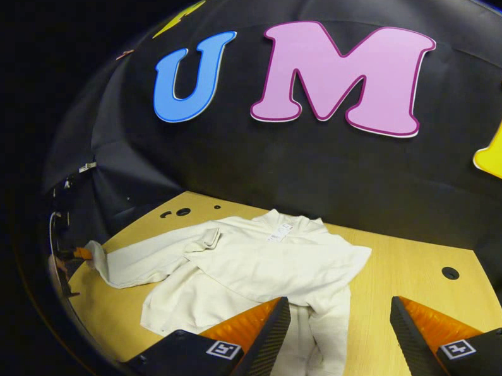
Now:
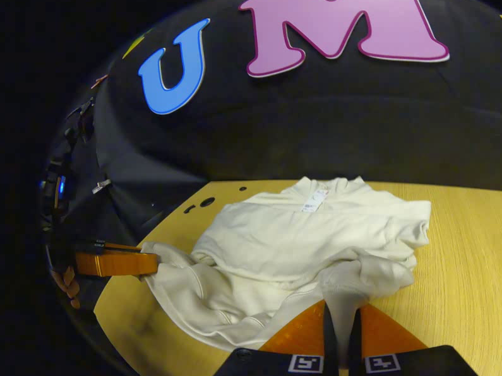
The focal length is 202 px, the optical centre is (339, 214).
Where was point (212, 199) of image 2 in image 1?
[188, 210]
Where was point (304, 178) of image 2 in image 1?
[273, 211]
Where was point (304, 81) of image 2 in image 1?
[294, 132]
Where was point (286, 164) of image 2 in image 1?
[259, 194]
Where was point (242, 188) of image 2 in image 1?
[217, 207]
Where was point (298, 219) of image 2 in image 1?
[263, 246]
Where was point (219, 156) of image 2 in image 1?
[202, 172]
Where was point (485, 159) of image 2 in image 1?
[428, 218]
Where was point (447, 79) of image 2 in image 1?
[408, 153]
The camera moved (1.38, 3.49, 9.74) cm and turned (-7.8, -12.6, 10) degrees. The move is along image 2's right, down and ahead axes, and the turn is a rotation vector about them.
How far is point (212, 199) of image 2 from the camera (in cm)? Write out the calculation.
Match in image 1: (188, 210)
Lens distortion: too large to triangulate
Estimated depth: about 56.4 cm
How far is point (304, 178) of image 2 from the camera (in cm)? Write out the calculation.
Match in image 1: (273, 211)
Lens distortion: too large to triangulate
Estimated depth: about 54.6 cm
